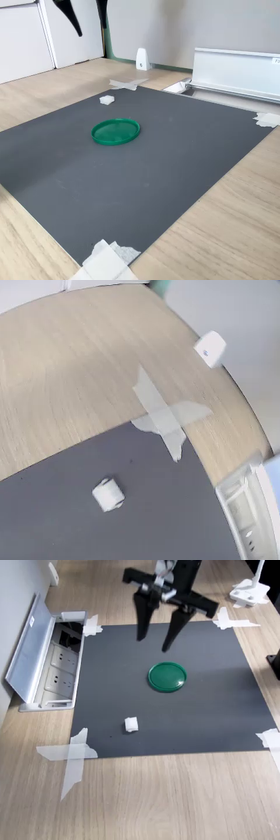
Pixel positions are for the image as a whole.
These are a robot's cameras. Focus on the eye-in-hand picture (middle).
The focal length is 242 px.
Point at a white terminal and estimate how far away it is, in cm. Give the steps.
Location: (109, 493)
Endpoints: (100, 482), (116, 507)
Apparent span = sqrt((116 - 100)^2 + (507 - 482)^2) = 30 px
Real span ≈ 3.1 cm
Distance = focal length * real span / apparent span = 242 * 3.1 / 30 = 25.0 cm
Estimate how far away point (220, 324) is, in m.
0.280
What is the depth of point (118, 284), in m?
0.386
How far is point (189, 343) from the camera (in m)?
0.351
